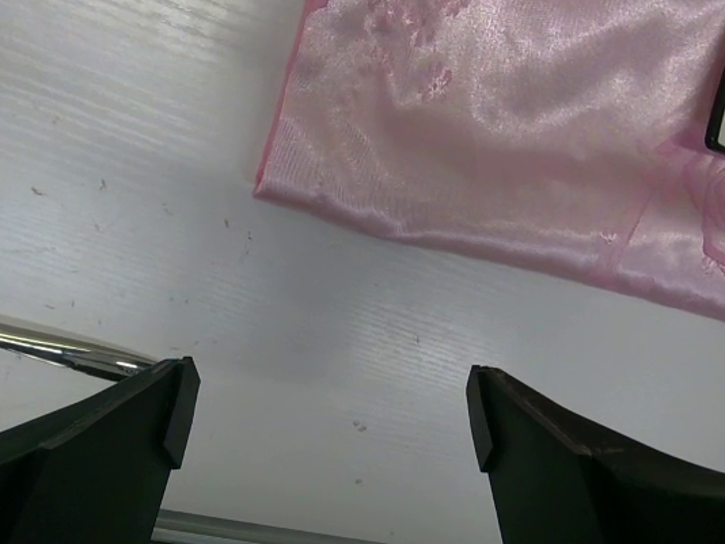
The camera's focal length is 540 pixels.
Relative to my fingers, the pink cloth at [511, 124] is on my right.
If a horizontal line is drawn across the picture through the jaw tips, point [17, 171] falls above it.
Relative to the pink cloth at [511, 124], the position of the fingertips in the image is lower.
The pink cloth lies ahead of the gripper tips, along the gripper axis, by 0.12 metres.
